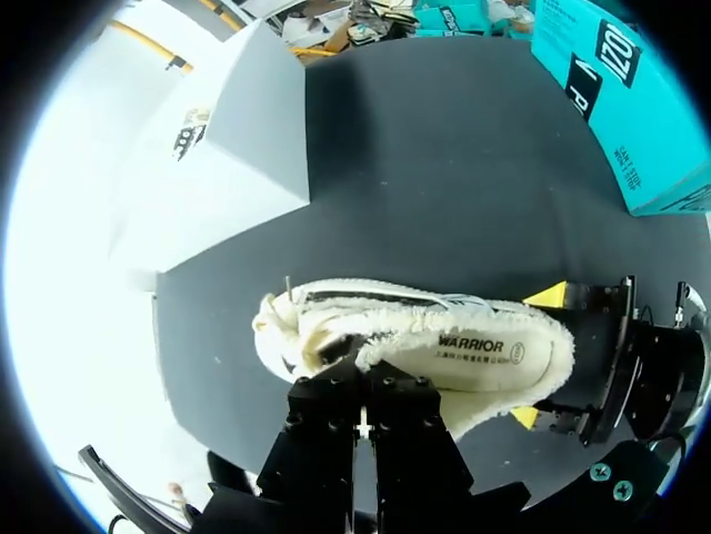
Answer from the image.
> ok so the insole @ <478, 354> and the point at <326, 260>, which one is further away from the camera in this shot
the point at <326, 260>
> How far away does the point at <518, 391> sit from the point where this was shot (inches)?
5.1 in
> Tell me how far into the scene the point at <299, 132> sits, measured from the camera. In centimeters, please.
23.7 cm
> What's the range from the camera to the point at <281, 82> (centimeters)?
20.5 cm
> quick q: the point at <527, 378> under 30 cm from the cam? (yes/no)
yes
